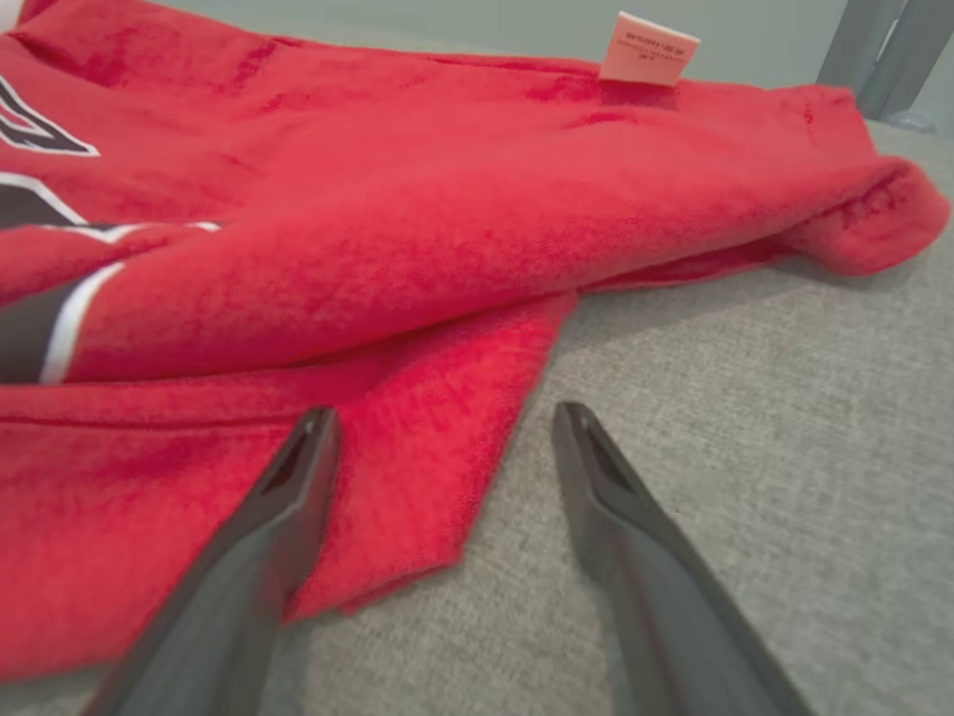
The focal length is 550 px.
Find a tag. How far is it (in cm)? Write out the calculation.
Location: (651, 50)
Edge pixels: (609, 44), (682, 69)
Span in the image = √((682 − 609)² + (69 − 44)²) = 77 px
Physical span ≈ 2.5 cm
Distance from the camera = focal length × physical span ÷ span in the image = 550 × 2.5 ÷ 77 = 17.9 cm
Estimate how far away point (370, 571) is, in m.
0.089
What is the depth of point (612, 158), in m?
0.111
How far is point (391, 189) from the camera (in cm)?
9.8
